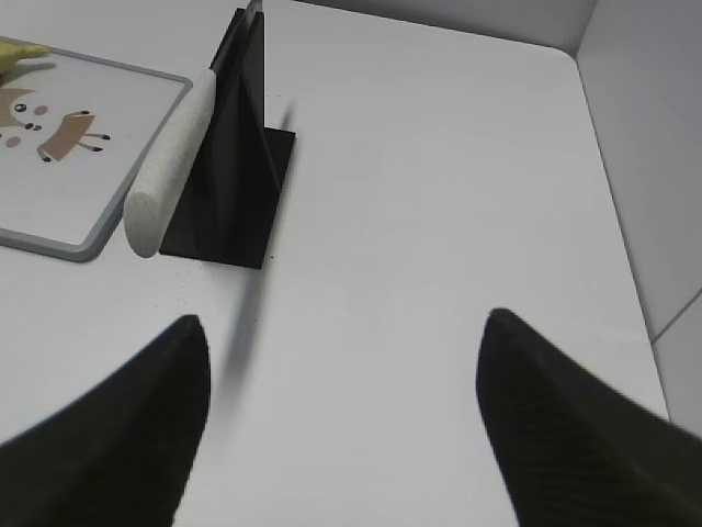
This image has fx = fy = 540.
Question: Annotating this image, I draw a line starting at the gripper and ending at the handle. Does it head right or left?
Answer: Left.

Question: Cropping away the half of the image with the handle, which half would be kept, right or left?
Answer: Right.

